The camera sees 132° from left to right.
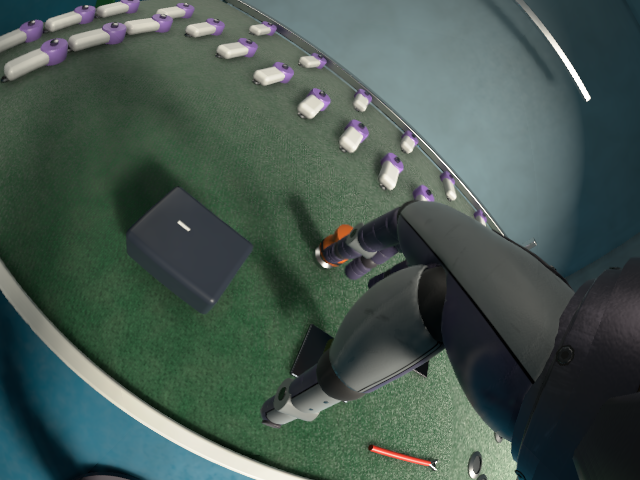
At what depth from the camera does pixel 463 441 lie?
0.475 metres

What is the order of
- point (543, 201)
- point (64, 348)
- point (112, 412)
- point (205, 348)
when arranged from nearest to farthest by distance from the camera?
point (64, 348) → point (205, 348) → point (112, 412) → point (543, 201)

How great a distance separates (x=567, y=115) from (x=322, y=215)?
2191mm

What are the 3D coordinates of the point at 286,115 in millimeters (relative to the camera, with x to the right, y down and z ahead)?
(-88, -327, 678)

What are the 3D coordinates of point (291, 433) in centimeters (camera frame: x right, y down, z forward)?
(-3.9, 26.5, 31.6)

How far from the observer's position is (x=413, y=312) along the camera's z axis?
76 millimetres

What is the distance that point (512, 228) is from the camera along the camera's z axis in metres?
2.145

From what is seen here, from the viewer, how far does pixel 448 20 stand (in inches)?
51.53

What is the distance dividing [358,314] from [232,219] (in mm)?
384

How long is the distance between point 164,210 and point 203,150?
22.6 cm

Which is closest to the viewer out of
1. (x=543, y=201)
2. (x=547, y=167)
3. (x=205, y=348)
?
(x=205, y=348)

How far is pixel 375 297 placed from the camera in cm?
8.6

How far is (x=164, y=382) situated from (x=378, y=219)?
0.303 m

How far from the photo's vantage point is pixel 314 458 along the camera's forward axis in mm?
310

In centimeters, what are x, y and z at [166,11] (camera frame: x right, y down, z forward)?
(-49.2, -73.2, 58.0)

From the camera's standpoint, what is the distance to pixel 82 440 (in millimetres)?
526

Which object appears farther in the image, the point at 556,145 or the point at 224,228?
the point at 556,145

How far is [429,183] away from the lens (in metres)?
1.023

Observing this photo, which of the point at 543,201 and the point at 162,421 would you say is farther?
the point at 543,201

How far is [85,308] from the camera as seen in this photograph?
9.61 inches

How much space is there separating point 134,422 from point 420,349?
111.0cm

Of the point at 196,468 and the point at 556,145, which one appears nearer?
the point at 196,468

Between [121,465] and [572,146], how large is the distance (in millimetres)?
3218
